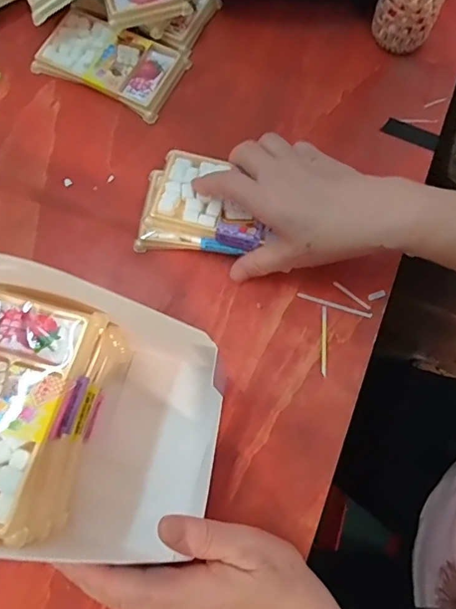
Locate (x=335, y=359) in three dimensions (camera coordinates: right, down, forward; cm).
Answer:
(9.0, 4.6, 38.3)

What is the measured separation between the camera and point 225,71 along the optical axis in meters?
0.47

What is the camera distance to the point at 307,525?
343 mm

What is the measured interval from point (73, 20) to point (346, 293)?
382mm

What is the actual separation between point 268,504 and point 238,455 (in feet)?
0.14

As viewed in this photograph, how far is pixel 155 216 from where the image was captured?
1.297 feet

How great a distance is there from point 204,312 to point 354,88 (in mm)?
267

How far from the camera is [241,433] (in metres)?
0.36

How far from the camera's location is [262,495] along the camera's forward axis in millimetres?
350

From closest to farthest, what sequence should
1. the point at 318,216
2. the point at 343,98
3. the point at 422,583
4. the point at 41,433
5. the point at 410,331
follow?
the point at 41,433 → the point at 318,216 → the point at 422,583 → the point at 343,98 → the point at 410,331

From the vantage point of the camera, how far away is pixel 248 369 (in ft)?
1.25

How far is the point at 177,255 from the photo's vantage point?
0.41 metres

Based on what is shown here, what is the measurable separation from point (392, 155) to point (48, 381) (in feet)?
1.18

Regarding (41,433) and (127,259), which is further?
(127,259)

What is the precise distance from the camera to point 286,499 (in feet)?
1.15

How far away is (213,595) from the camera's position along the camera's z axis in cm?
26.2

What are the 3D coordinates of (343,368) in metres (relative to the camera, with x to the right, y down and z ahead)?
(0.096, 0.054, 0.381)

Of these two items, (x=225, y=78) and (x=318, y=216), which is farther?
(x=225, y=78)

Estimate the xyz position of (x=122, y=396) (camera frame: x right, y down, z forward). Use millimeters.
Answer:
(-85, 74, 371)

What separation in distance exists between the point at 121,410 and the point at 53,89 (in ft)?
1.06

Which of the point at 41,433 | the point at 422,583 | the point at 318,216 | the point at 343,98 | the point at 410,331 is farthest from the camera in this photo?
the point at 410,331

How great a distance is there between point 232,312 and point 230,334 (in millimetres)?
20
